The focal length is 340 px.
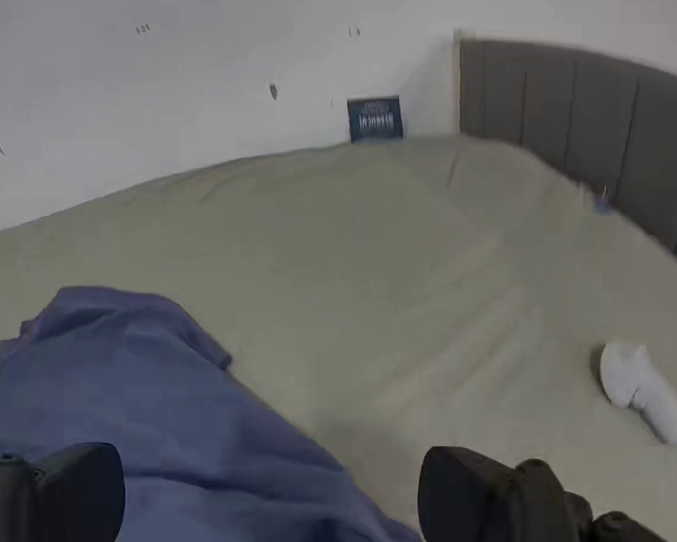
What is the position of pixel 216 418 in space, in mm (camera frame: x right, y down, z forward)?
(-87, 108, 221)

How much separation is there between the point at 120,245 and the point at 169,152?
0.498 m

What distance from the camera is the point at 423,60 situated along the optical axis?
3.132ft

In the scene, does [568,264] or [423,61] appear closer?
[568,264]

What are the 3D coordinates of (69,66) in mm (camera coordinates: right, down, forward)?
(-752, -635, 674)

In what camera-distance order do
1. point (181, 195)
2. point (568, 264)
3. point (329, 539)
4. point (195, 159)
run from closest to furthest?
point (329, 539) < point (568, 264) < point (181, 195) < point (195, 159)

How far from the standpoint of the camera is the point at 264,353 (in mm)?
330

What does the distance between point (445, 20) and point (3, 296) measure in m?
1.388

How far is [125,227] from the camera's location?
61.4 cm

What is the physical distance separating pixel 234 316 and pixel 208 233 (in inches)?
9.07

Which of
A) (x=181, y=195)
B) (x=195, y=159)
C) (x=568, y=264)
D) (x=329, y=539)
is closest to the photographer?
(x=329, y=539)

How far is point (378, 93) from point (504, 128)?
1.334 feet

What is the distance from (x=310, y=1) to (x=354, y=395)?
1.017m

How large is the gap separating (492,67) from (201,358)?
96.1cm

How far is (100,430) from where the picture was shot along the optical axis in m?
0.207

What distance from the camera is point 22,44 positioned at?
56.6 cm

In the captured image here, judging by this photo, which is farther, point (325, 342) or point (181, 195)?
point (181, 195)

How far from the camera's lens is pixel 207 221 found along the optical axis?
0.589 meters

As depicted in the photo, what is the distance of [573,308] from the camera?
35.2 cm

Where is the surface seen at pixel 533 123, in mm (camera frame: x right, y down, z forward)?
(463, -340, 678)

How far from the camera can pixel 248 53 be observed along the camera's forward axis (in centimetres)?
83.1

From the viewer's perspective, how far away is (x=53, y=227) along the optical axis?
0.695 meters

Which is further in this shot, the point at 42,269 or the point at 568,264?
the point at 42,269
